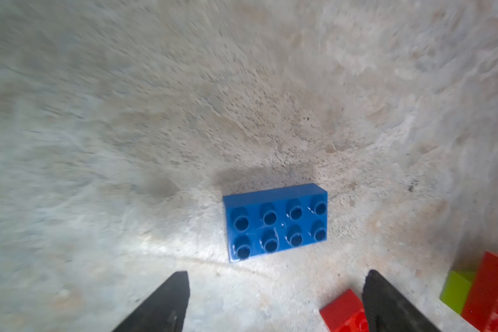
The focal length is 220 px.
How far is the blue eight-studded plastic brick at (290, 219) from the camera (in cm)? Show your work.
True size ≈ 5.9 cm
Edges: (226, 229), (327, 214)
Size in pixels = √((327 - 226)² + (229 - 214)²) = 102 px
Depth = focal length × true size / size in pixels = 220 × 5.9 / 102 = 12.7 cm
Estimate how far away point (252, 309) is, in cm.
14.6
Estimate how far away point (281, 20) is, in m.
0.120
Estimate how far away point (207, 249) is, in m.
0.129
